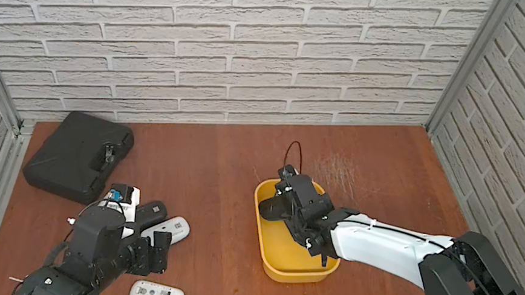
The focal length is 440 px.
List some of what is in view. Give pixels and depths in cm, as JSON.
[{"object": "black carrying case", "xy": [74, 162], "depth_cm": 107.0}]
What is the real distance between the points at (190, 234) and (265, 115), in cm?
44.3
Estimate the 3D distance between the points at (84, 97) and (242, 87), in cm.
43.4
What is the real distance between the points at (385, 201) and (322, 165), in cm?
17.7
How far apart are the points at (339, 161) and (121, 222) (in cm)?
73.6
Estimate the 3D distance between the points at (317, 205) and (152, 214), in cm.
41.3
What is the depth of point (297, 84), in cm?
116.5
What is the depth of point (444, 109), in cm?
118.7
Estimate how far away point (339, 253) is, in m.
0.68
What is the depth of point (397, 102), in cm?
121.6
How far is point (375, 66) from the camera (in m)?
1.12
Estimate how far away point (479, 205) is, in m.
1.06
